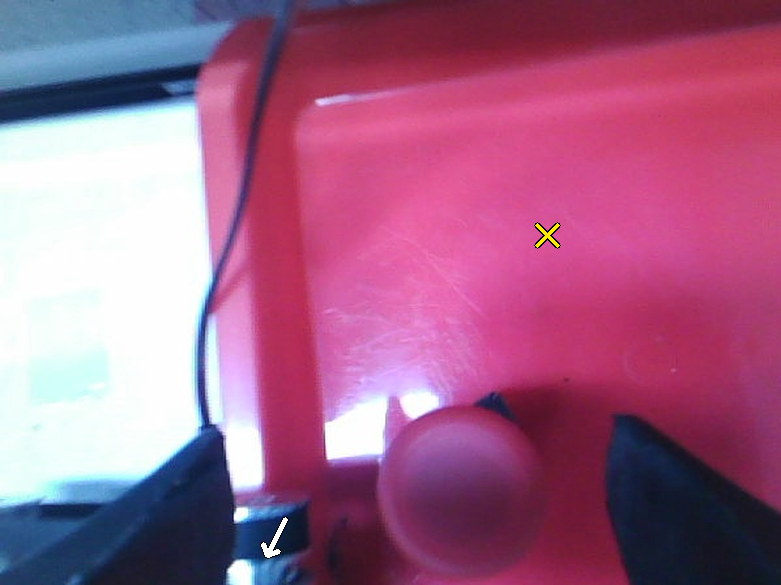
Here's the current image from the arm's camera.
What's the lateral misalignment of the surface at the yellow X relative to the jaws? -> 4.2 centimeters to the right
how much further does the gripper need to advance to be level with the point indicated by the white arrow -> 2.2 centimeters
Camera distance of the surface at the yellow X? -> 22.1 centimeters
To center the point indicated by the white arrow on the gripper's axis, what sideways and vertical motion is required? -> 3.7 centimeters to the left and 3.8 centimeters down
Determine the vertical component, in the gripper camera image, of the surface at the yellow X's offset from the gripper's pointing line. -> 1.3 centimeters up
